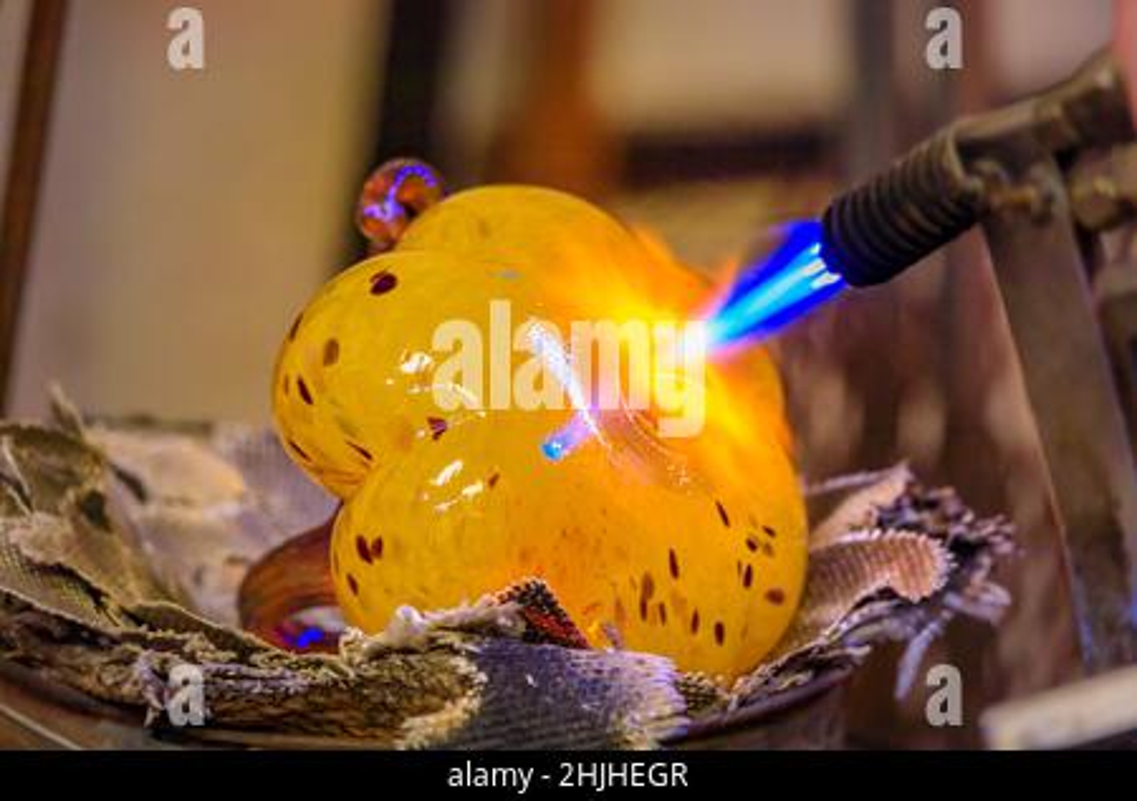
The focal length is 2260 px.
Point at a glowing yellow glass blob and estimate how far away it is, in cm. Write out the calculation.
Pixel: (491, 466)
Endpoints: (314, 299), (794, 602)
Size in the image = sqrt((794 - 314)**2 + (602 - 299)**2) = 568 px
Actual size ~ 15.5 cm
Depth = focal length * actual size / size in the image = 2260 * 15.5 / 568 = 61.7 cm
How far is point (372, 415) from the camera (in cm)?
60.9
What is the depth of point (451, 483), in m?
0.598
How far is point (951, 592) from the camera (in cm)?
67.0
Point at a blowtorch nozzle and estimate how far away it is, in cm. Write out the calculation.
Pixel: (956, 178)
Endpoints: (822, 258), (1120, 79)
Size in the image = sqrt((1120 - 822)**2 + (258 - 79)**2) = 348 px
Actual size ~ 9.2 cm
Depth = focal length * actual size / size in the image = 2260 * 9.2 / 348 = 59.7 cm
